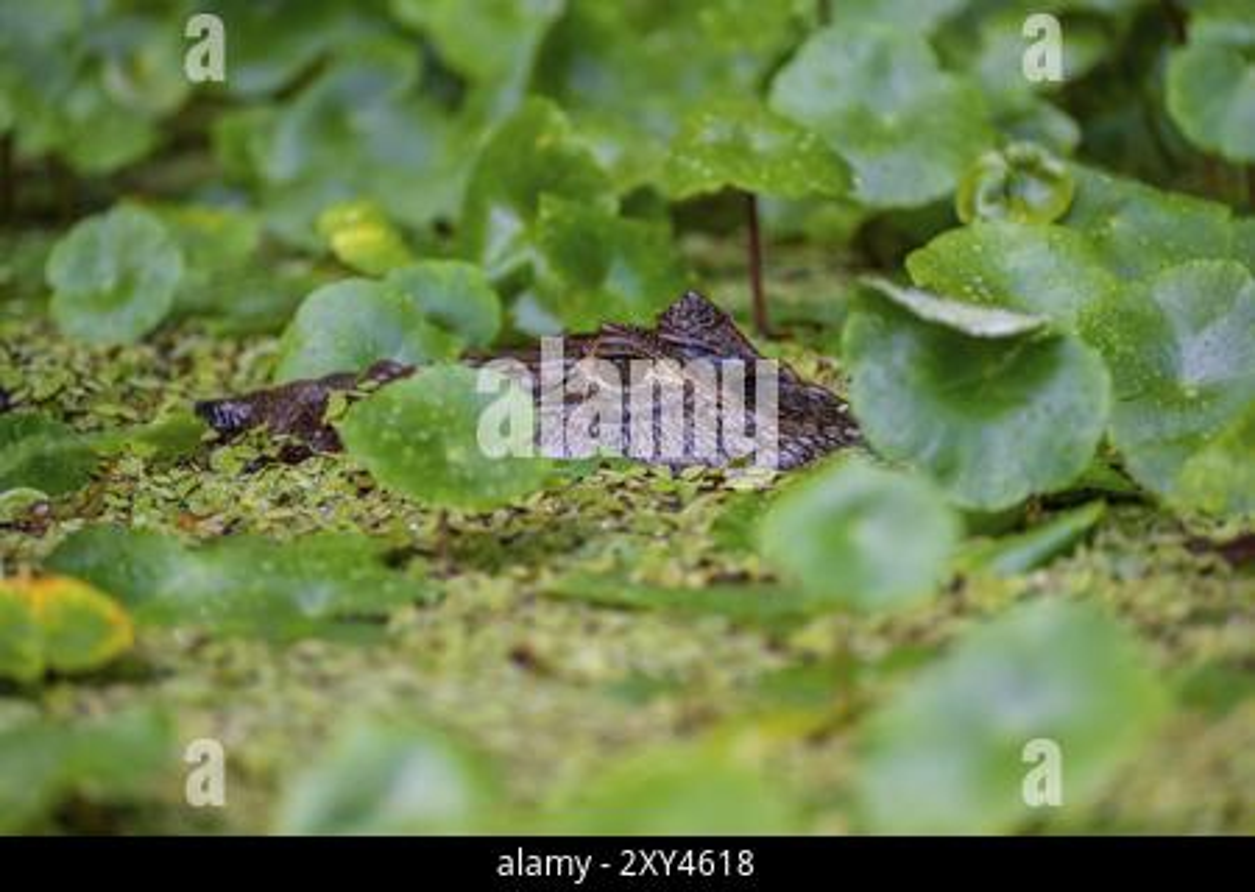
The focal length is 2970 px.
Query: I'm trying to figure out if the lily pad at (1008, 714) or the plant stem at (757, 266) is closer to the camera. Which?
Result: lily pad
Query: The length of the lily pad at (1008, 714) is what, in m? Number only.
Result: 0.062
Query: What would the green leaf at (241, 581) measure tip to tip, in m? Number only.
Result: 0.089
